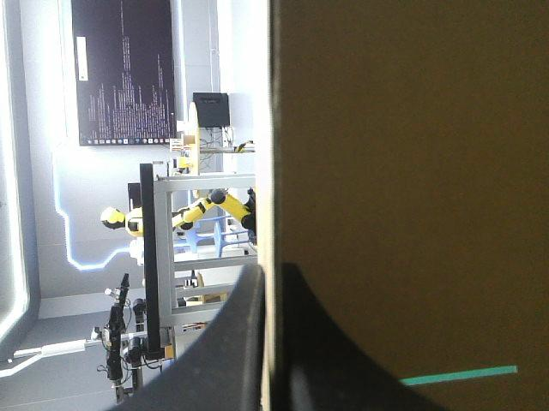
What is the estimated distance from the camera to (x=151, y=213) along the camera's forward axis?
151.0 centimetres

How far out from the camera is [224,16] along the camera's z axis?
5.470 m

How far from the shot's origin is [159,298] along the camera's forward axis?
5.092 feet

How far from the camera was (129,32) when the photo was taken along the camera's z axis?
533.2 centimetres

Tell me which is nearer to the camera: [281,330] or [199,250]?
[281,330]

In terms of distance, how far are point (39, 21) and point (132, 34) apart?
1.042 m

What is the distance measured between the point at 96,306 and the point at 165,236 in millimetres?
4567

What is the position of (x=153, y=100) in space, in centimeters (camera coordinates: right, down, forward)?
(-150.3, -108.0, 546.3)

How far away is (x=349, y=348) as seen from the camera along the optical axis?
77mm

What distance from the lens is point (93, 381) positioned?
402.3cm

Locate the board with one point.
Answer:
[411, 171]

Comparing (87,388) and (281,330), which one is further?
(87,388)

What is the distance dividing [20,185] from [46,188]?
1.204 ft

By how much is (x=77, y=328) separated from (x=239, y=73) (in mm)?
3616

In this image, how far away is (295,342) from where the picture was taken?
0.078 metres

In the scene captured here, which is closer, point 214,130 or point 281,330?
point 281,330

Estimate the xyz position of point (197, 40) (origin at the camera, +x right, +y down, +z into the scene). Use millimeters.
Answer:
(-959, -1887, 5574)

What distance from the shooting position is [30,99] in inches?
201.57
